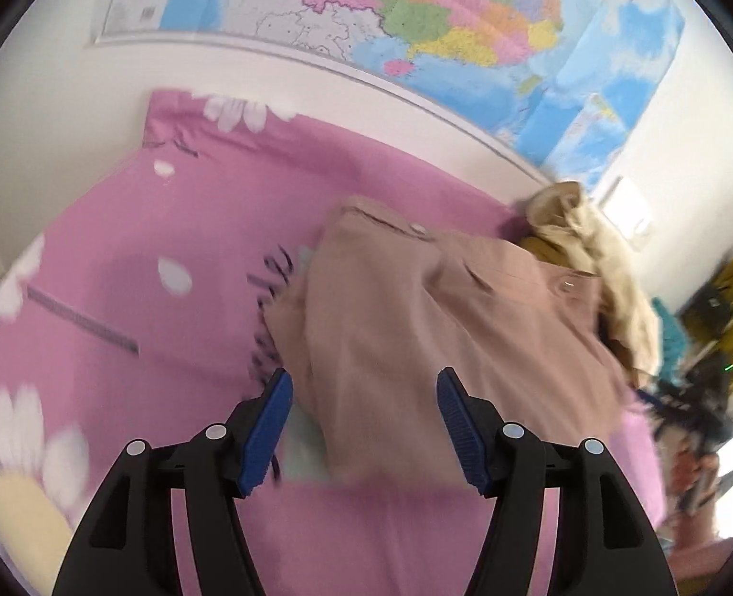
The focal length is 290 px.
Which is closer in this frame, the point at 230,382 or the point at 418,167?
the point at 230,382

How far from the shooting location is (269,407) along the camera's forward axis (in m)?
0.09

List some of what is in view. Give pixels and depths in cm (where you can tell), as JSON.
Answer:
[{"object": "dusty-pink trousers", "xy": [436, 336]}, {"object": "pink floral bedsheet", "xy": [124, 258], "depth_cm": 16.4}]

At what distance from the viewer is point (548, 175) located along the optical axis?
0.40 metres

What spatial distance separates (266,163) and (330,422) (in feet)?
1.11

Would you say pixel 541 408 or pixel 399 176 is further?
pixel 399 176

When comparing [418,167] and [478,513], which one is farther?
[418,167]

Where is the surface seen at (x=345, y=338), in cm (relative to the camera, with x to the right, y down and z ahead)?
(-1.1, 2.2, 15.9)

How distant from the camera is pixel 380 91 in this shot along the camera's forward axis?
30.6cm

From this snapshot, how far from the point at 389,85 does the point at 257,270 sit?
285 millimetres

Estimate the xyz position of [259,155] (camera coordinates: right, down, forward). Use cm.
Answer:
(-14.3, -19.2, 34.3)

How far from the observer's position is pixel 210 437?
2.64 inches

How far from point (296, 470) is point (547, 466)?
0.13m

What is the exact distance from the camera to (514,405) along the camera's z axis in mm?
172

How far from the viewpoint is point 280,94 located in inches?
11.56

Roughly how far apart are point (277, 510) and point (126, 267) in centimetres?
19.2

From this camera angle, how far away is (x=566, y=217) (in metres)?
0.35

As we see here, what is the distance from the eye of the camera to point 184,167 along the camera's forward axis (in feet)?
0.91
